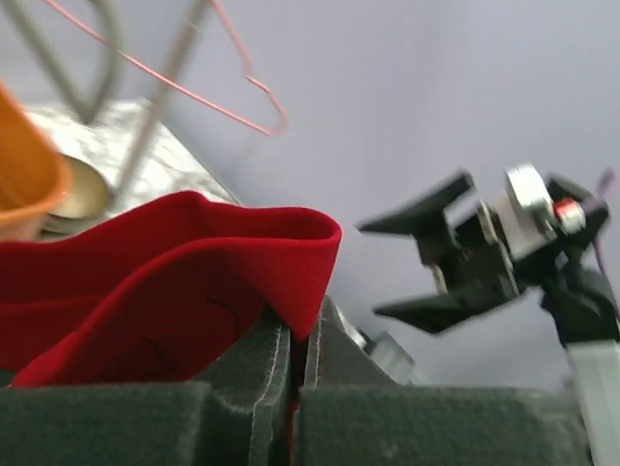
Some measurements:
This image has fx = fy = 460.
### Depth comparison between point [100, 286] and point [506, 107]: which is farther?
Point [506, 107] lies farther out.

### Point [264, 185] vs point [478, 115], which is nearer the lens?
Looks like point [478, 115].

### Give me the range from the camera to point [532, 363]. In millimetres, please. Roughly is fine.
Roughly 835 millimeters from the viewpoint.

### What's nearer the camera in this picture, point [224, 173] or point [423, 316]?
It's point [423, 316].

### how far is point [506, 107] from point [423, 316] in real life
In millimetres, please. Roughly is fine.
Looks like 466 millimeters.

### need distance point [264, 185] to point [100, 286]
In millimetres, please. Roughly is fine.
Best guess: 822 millimeters.

